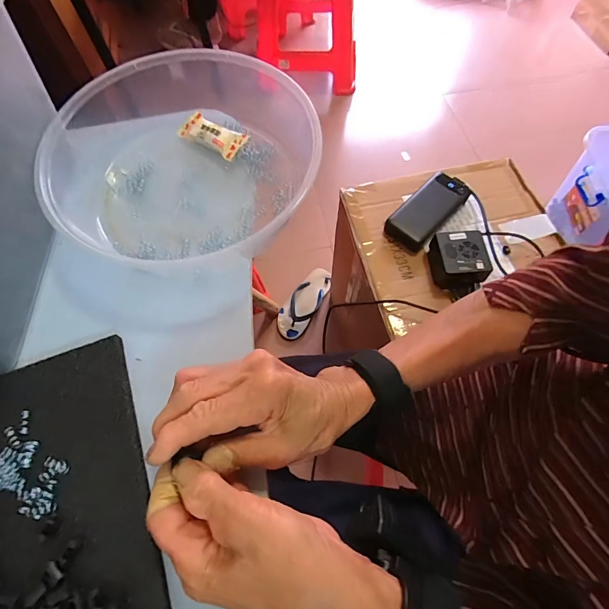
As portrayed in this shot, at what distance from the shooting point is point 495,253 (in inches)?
24.40

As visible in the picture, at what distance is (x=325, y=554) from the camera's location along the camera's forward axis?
0.607 feet

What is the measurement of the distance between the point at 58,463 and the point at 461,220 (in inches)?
25.59

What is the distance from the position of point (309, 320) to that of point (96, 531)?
0.817m

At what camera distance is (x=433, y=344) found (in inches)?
11.22

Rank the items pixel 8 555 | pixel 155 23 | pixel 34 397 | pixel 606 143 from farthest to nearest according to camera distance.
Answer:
pixel 155 23 → pixel 606 143 → pixel 34 397 → pixel 8 555

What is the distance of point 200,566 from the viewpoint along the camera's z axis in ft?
0.619

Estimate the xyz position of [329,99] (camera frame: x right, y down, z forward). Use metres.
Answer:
(0.110, -0.895, 1.600)

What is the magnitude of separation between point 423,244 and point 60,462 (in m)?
0.550

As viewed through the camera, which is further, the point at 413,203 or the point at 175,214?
the point at 413,203

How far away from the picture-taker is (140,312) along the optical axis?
31.6 centimetres

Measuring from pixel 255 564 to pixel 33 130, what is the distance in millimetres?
364

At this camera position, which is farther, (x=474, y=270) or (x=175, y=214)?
(x=474, y=270)

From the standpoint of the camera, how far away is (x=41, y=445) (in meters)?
0.262

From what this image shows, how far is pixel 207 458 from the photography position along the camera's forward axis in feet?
0.745

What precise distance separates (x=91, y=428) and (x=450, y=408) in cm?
34.6

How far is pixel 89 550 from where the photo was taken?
232 mm

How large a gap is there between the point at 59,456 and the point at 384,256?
0.505m

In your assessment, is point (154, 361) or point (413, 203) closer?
point (154, 361)

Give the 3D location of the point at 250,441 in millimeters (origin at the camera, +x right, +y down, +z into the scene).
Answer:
(-34, 88, 235)

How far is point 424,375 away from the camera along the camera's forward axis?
0.917ft

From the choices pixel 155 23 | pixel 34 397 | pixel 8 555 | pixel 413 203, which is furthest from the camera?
pixel 155 23

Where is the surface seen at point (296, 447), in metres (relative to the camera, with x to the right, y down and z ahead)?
(-0.005, 0.092, 0.235)
